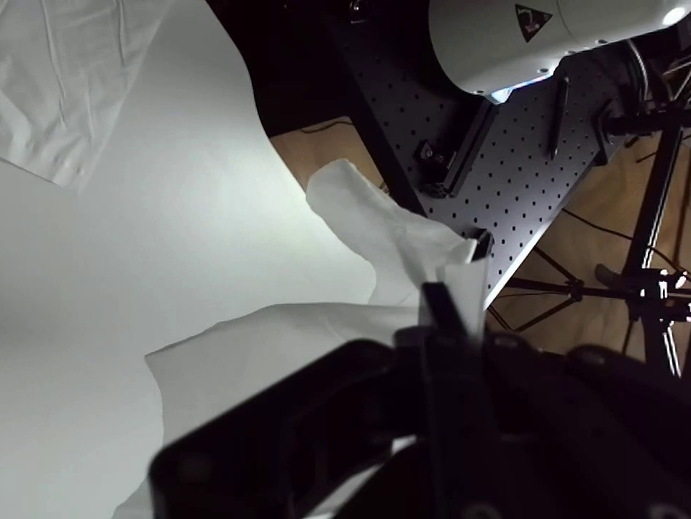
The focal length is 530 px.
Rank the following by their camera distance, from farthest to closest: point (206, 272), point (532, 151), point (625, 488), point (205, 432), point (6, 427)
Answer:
1. point (532, 151)
2. point (206, 272)
3. point (6, 427)
4. point (205, 432)
5. point (625, 488)

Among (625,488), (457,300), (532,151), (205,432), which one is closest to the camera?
(625,488)

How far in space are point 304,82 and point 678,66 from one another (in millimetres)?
811

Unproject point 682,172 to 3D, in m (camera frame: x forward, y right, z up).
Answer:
(2.949, 1.894, 0.488)

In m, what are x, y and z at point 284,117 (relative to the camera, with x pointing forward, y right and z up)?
(0.652, -0.075, 0.175)

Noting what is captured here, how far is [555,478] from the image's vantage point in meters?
0.087

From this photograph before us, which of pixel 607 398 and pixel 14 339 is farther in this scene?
pixel 14 339

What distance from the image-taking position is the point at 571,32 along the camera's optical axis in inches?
19.49

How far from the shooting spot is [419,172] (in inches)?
24.58

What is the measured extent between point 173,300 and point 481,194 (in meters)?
0.420

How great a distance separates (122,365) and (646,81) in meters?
0.931

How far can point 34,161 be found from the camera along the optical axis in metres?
0.417

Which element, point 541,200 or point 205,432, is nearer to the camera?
point 205,432

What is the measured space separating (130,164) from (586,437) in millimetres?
450

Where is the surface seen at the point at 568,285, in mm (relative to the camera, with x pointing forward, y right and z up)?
(1504, 638, -73)

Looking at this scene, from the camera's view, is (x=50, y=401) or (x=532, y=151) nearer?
(x=50, y=401)

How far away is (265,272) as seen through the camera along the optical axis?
0.541m

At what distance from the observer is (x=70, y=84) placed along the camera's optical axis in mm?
430

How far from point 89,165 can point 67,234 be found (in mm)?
60

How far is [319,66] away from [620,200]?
2407 millimetres

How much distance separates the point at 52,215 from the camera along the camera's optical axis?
0.426m

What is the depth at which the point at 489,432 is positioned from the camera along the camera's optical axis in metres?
0.089

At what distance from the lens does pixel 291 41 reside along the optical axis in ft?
1.888
